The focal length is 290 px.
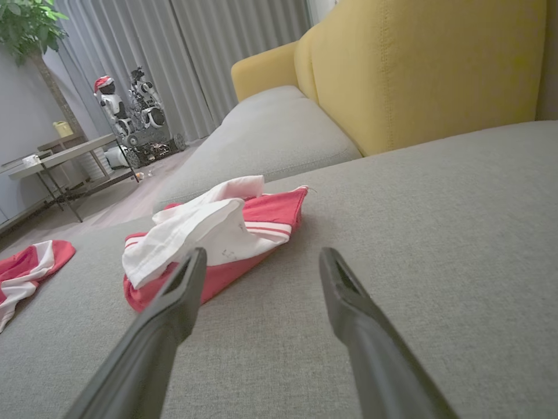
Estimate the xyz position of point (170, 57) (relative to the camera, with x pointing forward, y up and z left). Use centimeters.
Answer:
(348.9, 182.1, 131.4)

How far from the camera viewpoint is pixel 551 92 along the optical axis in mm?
550

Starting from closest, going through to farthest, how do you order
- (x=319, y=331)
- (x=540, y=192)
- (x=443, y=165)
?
(x=319, y=331) < (x=540, y=192) < (x=443, y=165)

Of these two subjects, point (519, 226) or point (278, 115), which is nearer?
point (519, 226)

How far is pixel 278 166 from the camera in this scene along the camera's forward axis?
70.0 centimetres

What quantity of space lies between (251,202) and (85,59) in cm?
434.6

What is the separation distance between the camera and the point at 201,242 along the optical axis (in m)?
0.219

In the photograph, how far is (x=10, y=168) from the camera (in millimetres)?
2066

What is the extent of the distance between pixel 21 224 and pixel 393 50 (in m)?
3.166

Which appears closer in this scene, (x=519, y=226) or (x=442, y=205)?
(x=519, y=226)

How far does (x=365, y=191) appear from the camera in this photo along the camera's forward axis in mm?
358

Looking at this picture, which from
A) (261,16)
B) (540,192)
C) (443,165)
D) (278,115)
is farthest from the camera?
(261,16)

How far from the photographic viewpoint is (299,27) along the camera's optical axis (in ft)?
11.124

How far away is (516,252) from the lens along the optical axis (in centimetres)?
22.0

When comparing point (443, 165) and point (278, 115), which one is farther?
point (278, 115)

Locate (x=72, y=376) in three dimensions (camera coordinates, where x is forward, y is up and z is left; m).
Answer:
(0.220, -0.143, 0.178)

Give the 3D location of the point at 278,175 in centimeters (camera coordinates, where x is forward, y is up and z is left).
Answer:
(69.9, 8.1, 0.2)

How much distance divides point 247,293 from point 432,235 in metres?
0.170

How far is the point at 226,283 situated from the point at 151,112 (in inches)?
141.61

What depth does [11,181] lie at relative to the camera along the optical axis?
6.792ft

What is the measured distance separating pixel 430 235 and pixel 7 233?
10.392ft

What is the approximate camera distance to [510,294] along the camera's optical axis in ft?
0.632

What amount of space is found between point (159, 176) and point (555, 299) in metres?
2.686
